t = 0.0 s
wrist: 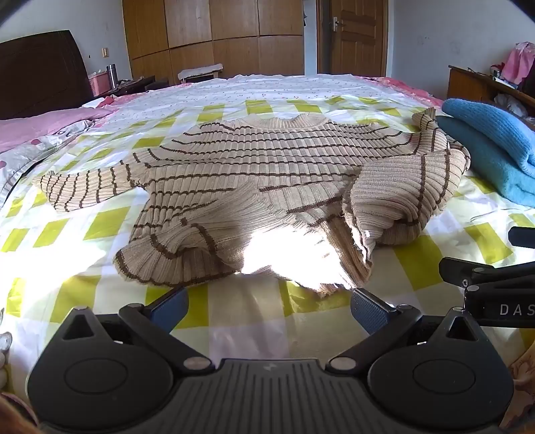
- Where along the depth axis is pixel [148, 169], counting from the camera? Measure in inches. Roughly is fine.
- Approx. 12in.
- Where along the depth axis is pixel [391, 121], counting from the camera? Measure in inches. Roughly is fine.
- Approx. 18in.
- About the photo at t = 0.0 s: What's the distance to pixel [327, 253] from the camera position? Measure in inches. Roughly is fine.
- Approx. 7in.
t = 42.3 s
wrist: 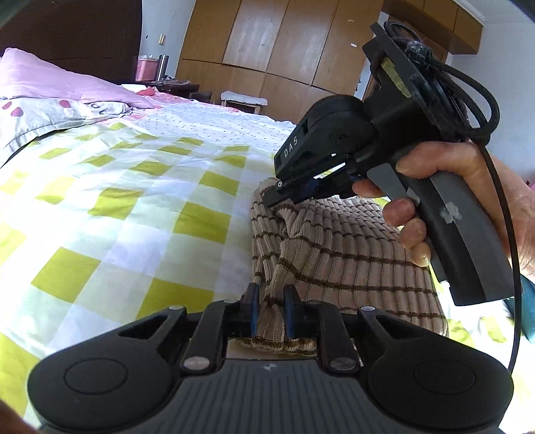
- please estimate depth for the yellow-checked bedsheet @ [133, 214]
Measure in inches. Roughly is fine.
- Approx. 10in.
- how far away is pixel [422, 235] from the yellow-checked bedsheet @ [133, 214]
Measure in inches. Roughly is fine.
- Approx. 11in.
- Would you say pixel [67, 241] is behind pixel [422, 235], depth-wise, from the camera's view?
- Yes.
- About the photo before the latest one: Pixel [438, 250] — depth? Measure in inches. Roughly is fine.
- Approx. 8in.
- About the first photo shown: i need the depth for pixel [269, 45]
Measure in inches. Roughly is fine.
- Approx. 73in.
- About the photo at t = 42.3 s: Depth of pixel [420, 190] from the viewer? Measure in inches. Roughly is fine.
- Approx. 5in.
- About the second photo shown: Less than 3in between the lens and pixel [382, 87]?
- No.
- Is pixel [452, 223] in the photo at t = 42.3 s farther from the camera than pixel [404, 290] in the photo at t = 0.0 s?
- No.
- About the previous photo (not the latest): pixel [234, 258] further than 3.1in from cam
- Yes.
